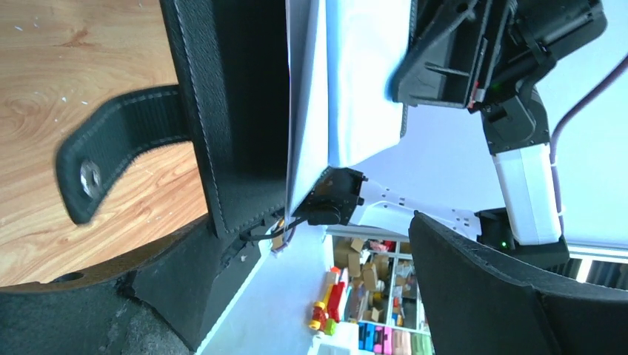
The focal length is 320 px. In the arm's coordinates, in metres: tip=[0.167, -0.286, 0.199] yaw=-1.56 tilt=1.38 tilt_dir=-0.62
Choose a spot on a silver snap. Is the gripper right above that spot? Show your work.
Silver snap: at (90, 171)
Where the gripper would land: (37, 205)
Gap right in the picture ≈ -0.081 m, ignoring height (the point only appears right of the landing spot because of the viewpoint)
Gap up in the picture ≈ 0.017 m
Picture right, in the arm's axes = (cos(yaw), sin(yaw)) = (cos(-1.56), sin(-1.56)) = (0.011, -1.000)
Picture up, in the arm's axes = (-sin(yaw), cos(yaw)) = (1.000, 0.011)
Move = gap right · picture right + gap up · picture up = -0.081 · (0.011, -1.000) + 0.017 · (1.000, 0.011) = (0.016, 0.081) m
Goal = tip + move = (0.167, -0.286) + (0.016, 0.081) = (0.183, -0.205) m
Distance to move = √(0.016² + 0.081²) = 0.083 m
Lined up (within 0.02 m)? 0.083 ≥ 0.02, so no
